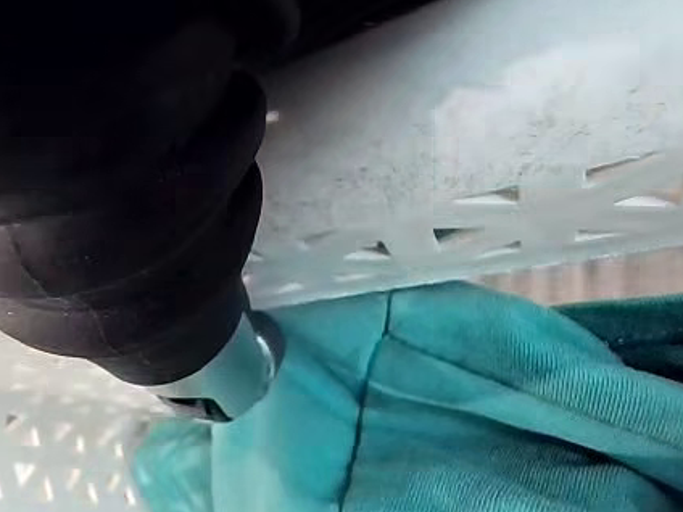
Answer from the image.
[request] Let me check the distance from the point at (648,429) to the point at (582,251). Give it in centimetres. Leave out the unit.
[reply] 4.4
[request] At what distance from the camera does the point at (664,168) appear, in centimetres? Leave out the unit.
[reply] 7.8
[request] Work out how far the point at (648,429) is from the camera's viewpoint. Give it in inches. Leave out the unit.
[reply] 4.4
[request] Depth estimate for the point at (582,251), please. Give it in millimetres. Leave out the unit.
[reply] 97
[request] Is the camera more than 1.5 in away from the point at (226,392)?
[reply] yep
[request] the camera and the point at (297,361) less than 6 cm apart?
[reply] nope
